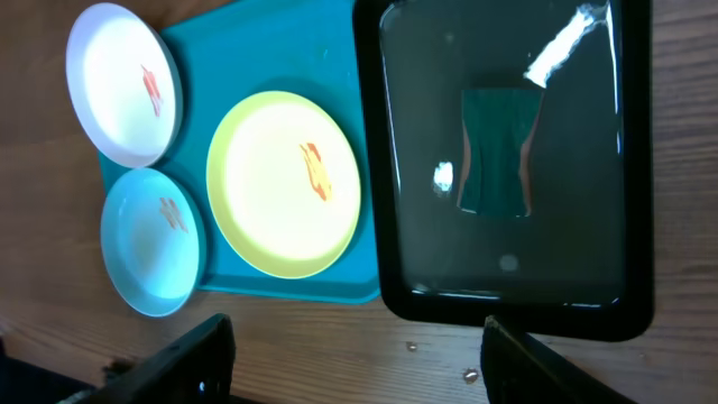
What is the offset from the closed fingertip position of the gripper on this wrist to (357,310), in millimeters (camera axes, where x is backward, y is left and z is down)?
(-275, -2, 77)

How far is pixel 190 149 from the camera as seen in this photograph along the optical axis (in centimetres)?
43.4

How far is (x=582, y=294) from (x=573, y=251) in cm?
3.4

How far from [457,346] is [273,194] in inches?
9.20

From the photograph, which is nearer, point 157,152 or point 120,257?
point 157,152

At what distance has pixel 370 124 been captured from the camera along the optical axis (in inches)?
11.80

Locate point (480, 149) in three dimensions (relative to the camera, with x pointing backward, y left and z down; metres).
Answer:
(-0.268, -0.092, -0.037)

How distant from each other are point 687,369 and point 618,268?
0.083 metres

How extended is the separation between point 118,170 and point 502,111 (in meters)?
0.493

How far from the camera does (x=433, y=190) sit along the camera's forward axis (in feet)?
1.028

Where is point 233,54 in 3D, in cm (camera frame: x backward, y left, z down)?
(-38.6, 13.0, -15.6)

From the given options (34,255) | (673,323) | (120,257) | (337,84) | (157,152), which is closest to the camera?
(673,323)

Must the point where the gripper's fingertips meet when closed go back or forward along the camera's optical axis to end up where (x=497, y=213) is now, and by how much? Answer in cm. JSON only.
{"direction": "forward", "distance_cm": 17.4}

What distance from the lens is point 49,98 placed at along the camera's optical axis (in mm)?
550

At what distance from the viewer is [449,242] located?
31.5 centimetres

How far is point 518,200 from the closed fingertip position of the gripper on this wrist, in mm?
210

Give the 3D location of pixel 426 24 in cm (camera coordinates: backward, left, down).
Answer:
(-29.4, -5.8, -14.3)

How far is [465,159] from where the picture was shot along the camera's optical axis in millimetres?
283

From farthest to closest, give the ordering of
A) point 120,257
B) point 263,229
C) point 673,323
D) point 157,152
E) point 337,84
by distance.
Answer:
point 120,257 > point 157,152 > point 263,229 > point 337,84 > point 673,323

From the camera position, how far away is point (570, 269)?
27.7 centimetres

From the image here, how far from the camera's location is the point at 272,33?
361 millimetres

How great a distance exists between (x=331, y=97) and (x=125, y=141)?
308 millimetres

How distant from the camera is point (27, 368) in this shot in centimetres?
71.5

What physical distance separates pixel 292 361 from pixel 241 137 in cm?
26.0

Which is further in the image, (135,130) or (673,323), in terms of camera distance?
(135,130)

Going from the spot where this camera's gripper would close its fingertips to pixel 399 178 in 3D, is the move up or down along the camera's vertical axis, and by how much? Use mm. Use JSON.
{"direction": "up", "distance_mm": 54}
